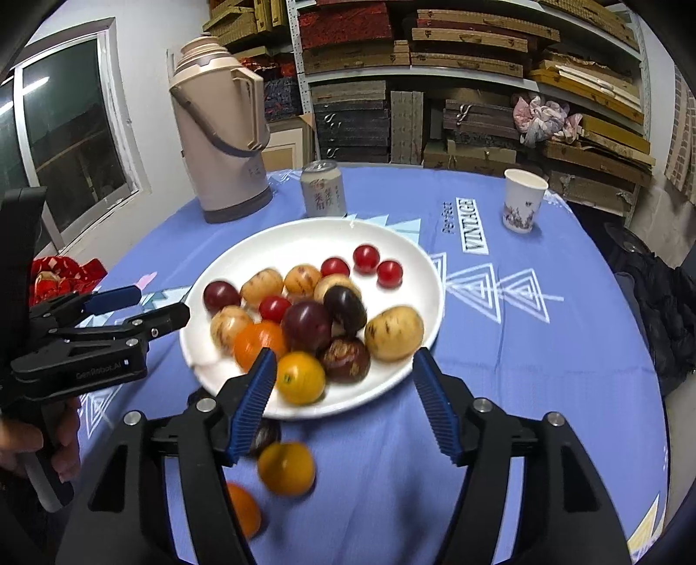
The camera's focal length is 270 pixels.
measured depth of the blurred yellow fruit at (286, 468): 5.1 in
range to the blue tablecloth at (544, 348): 7.7 in
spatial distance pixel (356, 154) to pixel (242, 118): 40.5 in
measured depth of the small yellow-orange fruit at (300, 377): 6.4 in
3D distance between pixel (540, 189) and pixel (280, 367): 15.2 in
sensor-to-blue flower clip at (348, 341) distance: can't see any blue flower clip
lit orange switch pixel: lit orange switch not found
